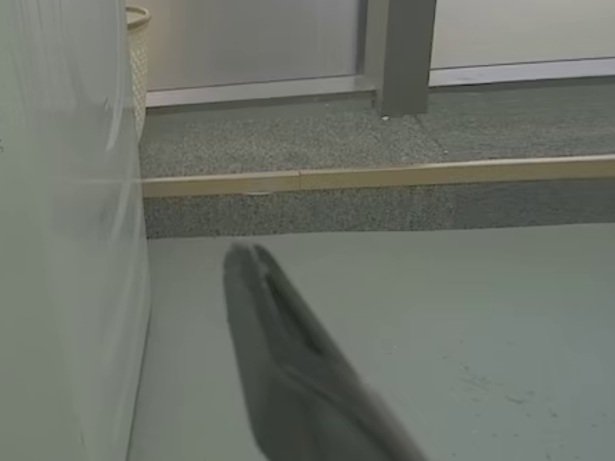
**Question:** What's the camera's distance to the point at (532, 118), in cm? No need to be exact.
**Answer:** 134

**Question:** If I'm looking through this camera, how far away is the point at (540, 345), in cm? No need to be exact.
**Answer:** 97

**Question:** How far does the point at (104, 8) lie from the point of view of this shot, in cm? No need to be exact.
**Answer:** 62

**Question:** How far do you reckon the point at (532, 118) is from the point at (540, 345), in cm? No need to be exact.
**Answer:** 51

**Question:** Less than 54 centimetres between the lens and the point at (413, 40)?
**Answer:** no

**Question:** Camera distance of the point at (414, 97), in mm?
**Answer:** 1369

